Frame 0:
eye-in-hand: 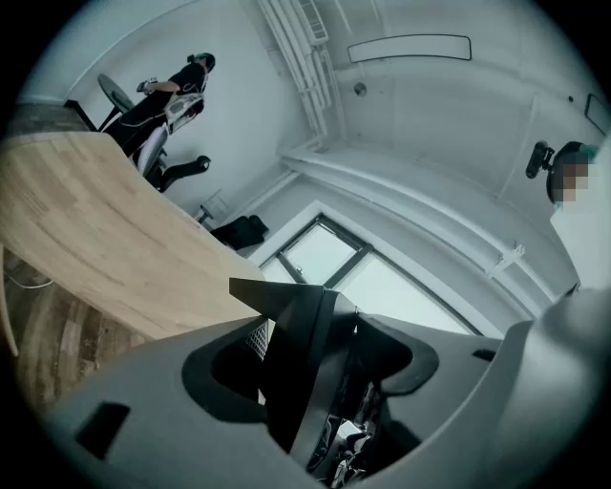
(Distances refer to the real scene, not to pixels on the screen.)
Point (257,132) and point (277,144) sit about 0.4 m from each other.
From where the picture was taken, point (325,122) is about 2.0 m away.
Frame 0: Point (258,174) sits 2.3 m from the camera.
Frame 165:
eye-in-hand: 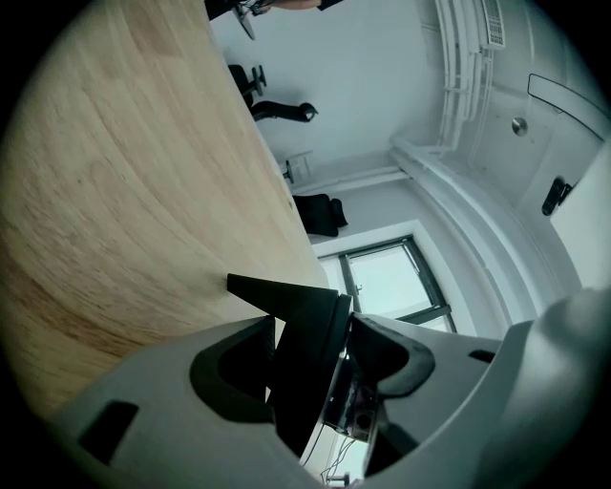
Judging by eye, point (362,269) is 1.6 m from the camera.
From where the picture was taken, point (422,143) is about 1.6 m away.
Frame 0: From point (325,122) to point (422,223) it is 2.3 m.
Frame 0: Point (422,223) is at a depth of 1.0 m.
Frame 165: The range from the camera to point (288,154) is 1.7 m.
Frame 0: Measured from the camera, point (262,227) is 2.0 m away.
